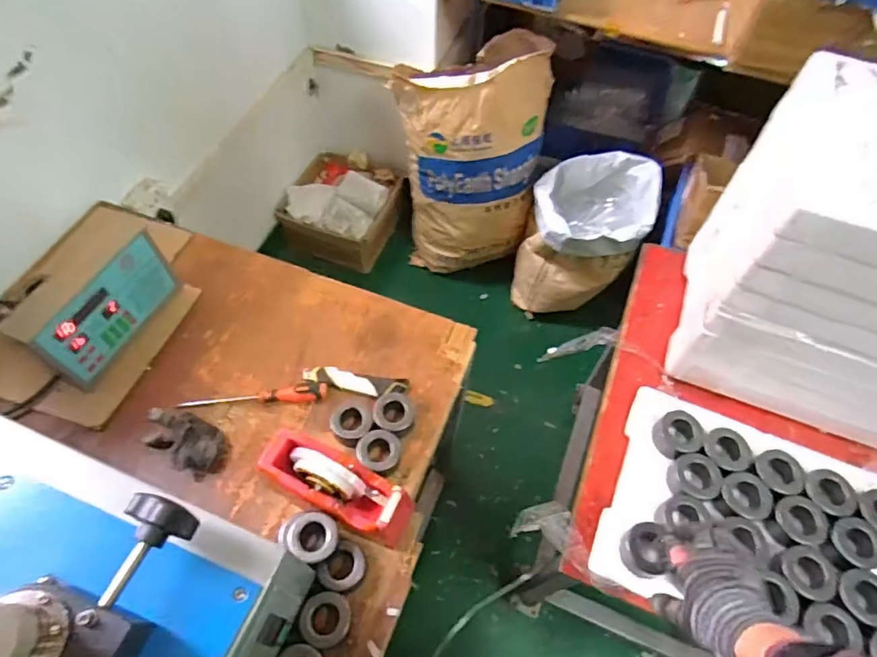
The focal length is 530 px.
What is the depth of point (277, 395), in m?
0.806
